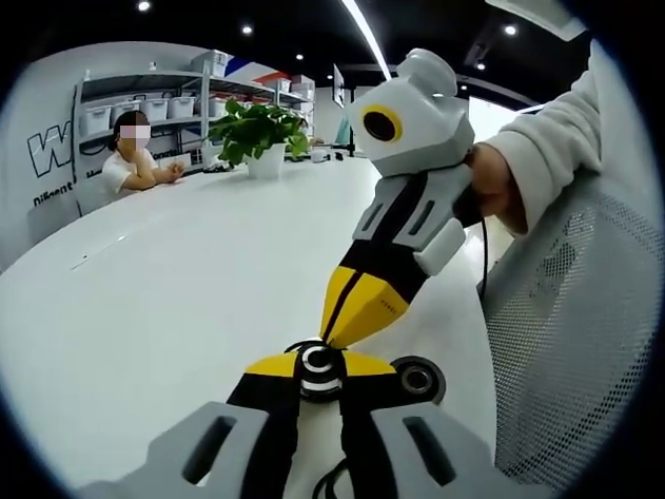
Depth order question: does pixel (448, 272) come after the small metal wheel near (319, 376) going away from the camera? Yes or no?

yes

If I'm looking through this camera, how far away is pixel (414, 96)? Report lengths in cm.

9.9 centimeters

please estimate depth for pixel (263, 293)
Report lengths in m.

0.204 meters

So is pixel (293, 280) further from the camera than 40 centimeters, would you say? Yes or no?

no

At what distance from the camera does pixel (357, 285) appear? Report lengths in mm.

120 millimeters

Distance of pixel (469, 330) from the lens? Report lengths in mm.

164 millimeters

